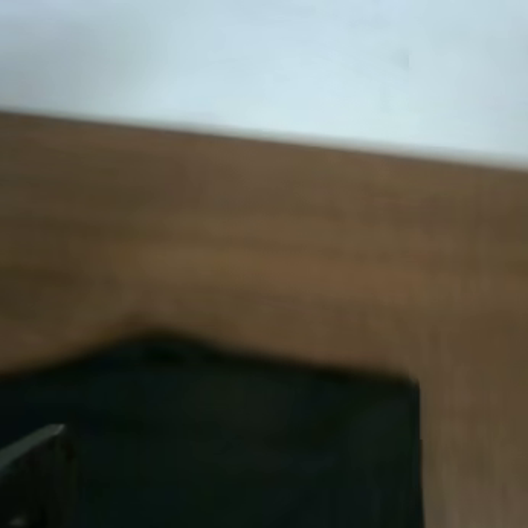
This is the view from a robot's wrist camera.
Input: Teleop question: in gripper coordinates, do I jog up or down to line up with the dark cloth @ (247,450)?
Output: Down.
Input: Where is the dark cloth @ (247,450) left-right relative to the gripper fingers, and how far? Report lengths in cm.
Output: Left by 4.0 cm.
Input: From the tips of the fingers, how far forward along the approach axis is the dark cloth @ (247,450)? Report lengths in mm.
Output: About 177 mm.
